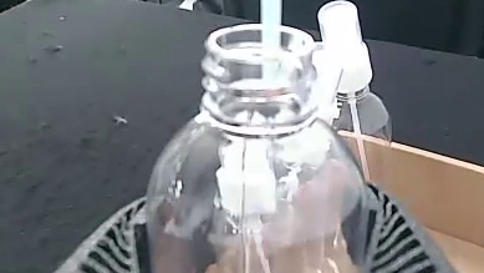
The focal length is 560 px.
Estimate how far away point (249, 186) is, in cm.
10.2
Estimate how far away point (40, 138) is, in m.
0.44
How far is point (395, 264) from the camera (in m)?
0.10
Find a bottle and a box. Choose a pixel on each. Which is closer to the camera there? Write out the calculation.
Bottle: at (256, 191), depth ≈ 10.2 cm
Box: at (453, 197), depth ≈ 31.1 cm
Comparison: 10.2 < 31.1
Closer to the camera: bottle
